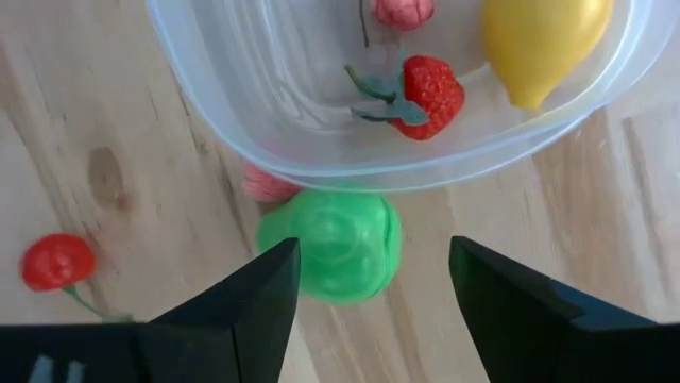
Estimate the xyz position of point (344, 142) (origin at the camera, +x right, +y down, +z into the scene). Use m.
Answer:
(-0.001, -0.024, 0.160)

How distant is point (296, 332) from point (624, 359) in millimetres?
144

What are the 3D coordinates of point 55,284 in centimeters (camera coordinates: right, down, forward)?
(-12.9, 4.0, 15.1)

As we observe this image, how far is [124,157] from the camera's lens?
163 millimetres

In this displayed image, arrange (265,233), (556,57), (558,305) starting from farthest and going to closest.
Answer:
(265,233) > (556,57) > (558,305)

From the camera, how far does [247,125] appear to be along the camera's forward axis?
0.523ft

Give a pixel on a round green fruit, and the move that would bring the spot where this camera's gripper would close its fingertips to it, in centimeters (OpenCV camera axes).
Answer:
[332, 244], offset (-1.6, -0.1, 0.9)

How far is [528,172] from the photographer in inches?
6.31

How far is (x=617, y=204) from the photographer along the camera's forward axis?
0.528 ft

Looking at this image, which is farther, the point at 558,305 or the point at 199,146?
the point at 199,146

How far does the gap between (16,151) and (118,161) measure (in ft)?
0.161

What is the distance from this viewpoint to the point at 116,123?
0.529 feet

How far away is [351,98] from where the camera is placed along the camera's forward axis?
156 mm

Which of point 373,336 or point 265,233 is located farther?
point 373,336

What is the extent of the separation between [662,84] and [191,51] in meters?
0.214

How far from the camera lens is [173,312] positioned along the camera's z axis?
0.063 meters

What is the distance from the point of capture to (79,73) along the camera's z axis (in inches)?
6.27

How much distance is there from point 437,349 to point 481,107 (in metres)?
0.117
